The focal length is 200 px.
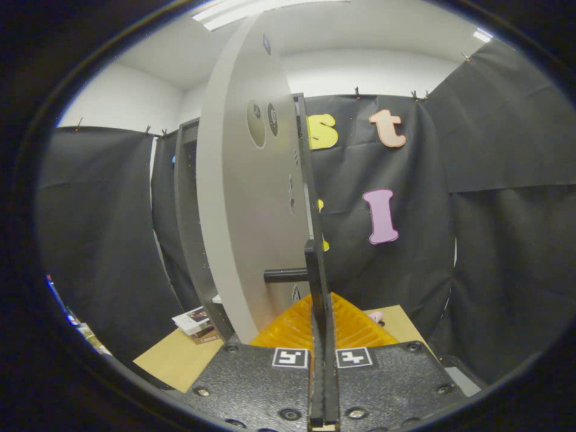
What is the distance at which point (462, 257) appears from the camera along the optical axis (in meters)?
0.72

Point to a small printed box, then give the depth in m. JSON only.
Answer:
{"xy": [195, 324], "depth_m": 0.657}

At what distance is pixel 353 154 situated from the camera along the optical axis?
37.05 inches

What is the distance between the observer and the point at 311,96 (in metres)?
1.01

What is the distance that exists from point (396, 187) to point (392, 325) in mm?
761

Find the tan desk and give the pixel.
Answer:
(176,360)

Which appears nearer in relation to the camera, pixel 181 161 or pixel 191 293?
pixel 181 161

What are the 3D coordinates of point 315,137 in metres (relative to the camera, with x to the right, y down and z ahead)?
(0.137, -0.490, 0.985)

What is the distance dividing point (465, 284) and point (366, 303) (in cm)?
60.6

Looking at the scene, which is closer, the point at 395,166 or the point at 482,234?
the point at 482,234

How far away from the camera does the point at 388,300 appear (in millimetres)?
926

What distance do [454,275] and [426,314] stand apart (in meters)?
0.35

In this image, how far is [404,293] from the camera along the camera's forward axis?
0.90 metres

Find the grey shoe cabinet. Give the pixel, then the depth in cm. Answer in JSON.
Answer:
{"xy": [192, 239], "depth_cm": 55.4}

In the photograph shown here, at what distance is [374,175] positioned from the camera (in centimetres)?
91.7

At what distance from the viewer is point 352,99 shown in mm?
926

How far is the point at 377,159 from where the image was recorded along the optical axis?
90.5 cm

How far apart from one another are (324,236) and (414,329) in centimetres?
67.5

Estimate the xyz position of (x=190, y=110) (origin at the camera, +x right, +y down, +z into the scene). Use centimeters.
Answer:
(-96.3, -112.0, 141.7)
